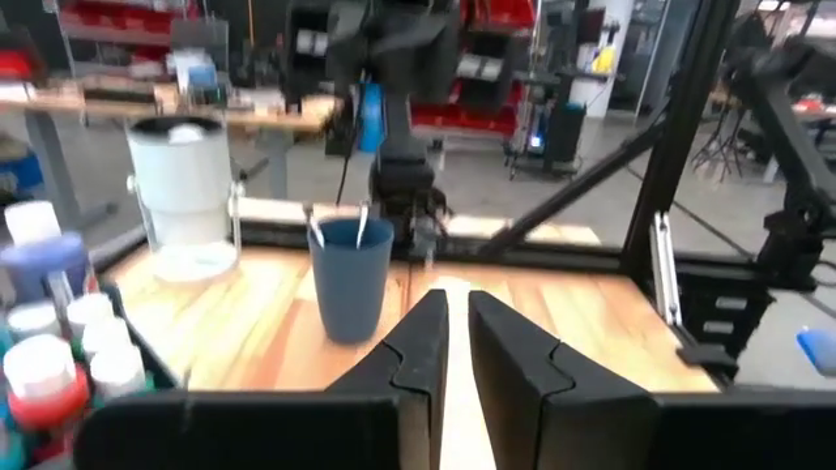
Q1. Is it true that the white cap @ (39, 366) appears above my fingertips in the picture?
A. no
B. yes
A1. A

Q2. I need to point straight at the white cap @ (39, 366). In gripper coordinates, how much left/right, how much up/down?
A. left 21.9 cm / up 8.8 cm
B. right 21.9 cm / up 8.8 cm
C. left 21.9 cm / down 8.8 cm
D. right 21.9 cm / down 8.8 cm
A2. C

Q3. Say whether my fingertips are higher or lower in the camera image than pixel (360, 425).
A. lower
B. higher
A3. B

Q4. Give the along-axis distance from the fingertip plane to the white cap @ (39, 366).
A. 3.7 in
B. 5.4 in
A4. A

